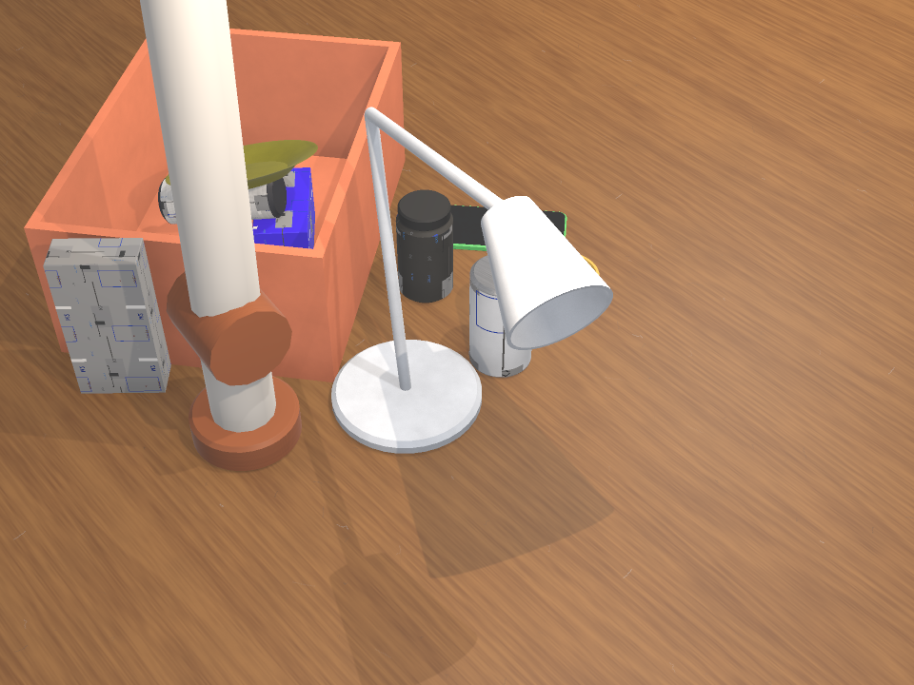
Please estimate how far the box seen at (109, 314) lies from the jar seen at (425, 245).
Answer:
approximately 1.1 feet
From this vantage point, how far off is the box seen at (109, 314)?
Answer:
approximately 4.1 feet
How far from the camera would you say the jar seen at (425, 245) is?
Answer:
approximately 4.4 feet
How much distance separates the camera from point (85, 298)?
Answer:
approximately 4.0 feet
Where along the depth axis is point (371, 393), counting from the camera?
Answer:
approximately 4.2 feet
